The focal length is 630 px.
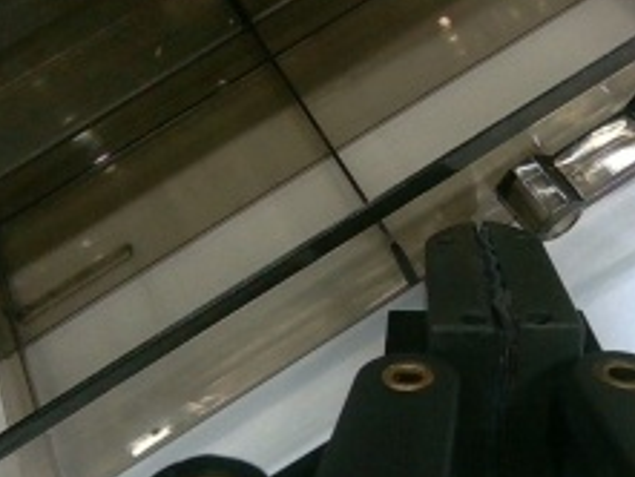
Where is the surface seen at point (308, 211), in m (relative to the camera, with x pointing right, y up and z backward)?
(-0.001, 0.005, -0.124)

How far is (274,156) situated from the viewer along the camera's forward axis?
0.13 meters

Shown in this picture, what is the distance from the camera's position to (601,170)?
0.09 meters

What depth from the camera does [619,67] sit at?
8.0 centimetres

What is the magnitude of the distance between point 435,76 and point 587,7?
33 mm

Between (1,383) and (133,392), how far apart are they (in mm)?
40

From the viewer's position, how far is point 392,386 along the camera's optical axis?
0.210 feet

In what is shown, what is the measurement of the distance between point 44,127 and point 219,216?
0.124 ft

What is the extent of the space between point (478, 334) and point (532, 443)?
0.01 metres

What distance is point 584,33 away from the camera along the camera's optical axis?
0.11 m

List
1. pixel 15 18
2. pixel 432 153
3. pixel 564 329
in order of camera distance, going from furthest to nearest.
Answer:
pixel 432 153
pixel 15 18
pixel 564 329

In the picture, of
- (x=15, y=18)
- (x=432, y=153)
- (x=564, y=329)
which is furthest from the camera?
(x=432, y=153)

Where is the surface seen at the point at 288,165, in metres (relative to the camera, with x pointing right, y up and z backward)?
(-0.005, 0.014, -0.126)

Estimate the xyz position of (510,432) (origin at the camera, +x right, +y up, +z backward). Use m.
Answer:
(0.022, -0.022, -0.069)

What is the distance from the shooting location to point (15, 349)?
0.13 m

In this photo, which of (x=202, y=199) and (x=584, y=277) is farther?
(x=202, y=199)

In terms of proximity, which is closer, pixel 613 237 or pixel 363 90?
pixel 613 237

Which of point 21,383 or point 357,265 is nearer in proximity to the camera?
point 357,265

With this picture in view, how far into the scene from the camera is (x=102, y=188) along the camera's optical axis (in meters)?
0.14

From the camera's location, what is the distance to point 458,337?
0.225 ft

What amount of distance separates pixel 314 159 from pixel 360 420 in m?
0.07

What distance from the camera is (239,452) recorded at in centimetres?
10.6
